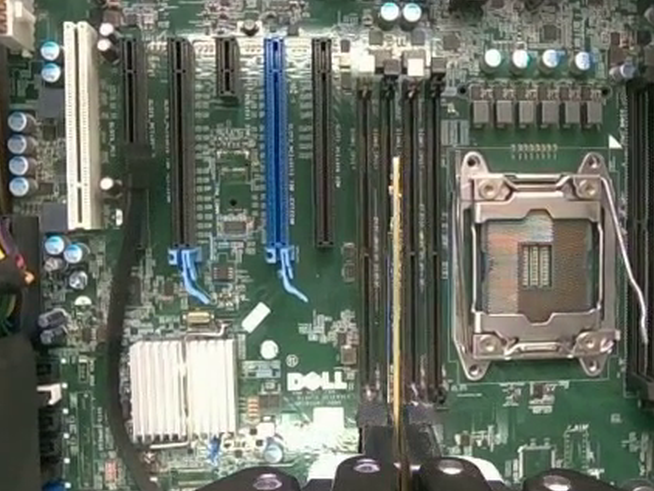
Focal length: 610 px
Depth reading at the CPU socket at (535, 264)?
1. 0.272 meters 2. 1.162 meters 3. 0.563 meters 4. 0.132 meters
1
Where along the depth axis is pixel (454, 380), counting from the camera?
1. 0.277 meters 2. 0.572 meters
1
Pixel (428, 347): more than 0.13 meters from the lens or not?
1. No 2. Yes
2
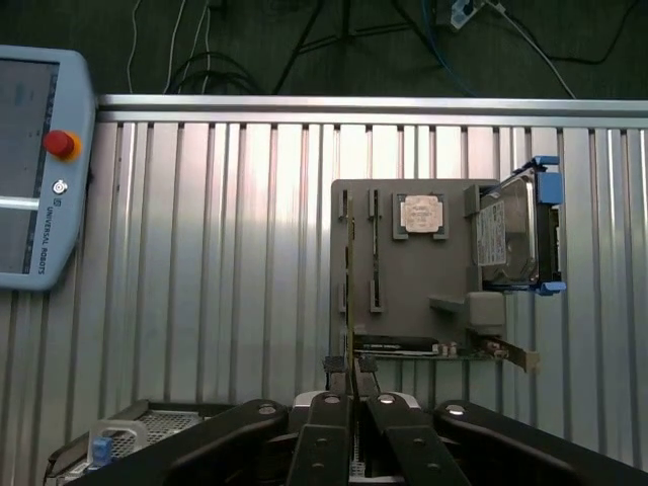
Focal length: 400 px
Depth reading at the teach pendant at (30, 172)?
1. 0.472 meters 2. 0.202 meters 3. 0.309 meters
1
Where along the depth axis is pixel (119, 51), counting from the camera?
1. 5.575 meters 2. 1.435 meters 3. 2.256 meters 4. 3.547 meters
2
Pixel (47, 32): more than 0.73 meters from the lens or not?
1. No 2. Yes
2
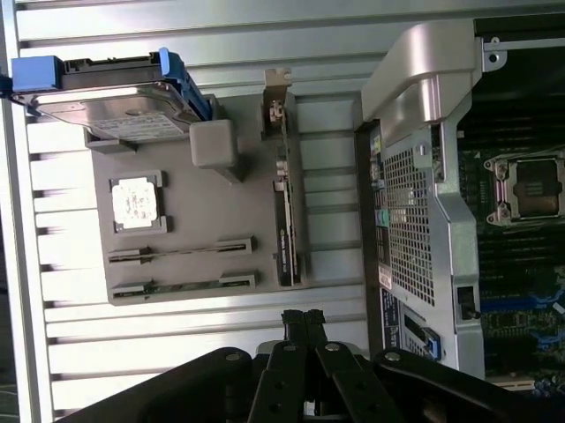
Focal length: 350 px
Depth reading at the square processor chip at (137, 203)?
1. 0.349 meters 2. 0.166 meters
1
Where along the depth axis is pixel (348, 249), counting from the camera?
1. 1.605 meters 2. 0.373 meters 3. 0.774 meters
2
The upright expansion card at (284, 203): more than 0.1 meters from the lens or not?
1. No 2. Yes
2
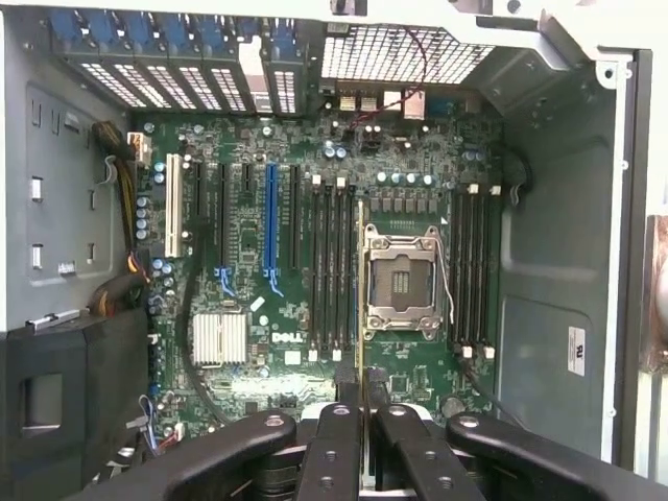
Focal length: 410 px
Depth reading at pixel (483, 300)?
1. 0.371 meters 2. 0.180 meters 3. 0.259 meters 4. 0.126 meters
1
Where along the depth axis is the processor socket at (401, 283), counting from the camera?
1. 0.603 meters 2. 0.366 meters 3. 0.993 meters 4. 1.635 meters
2
The silver heat sink at (219, 337): more than 0.9 meters from the lens or not?
1. No 2. Yes
1
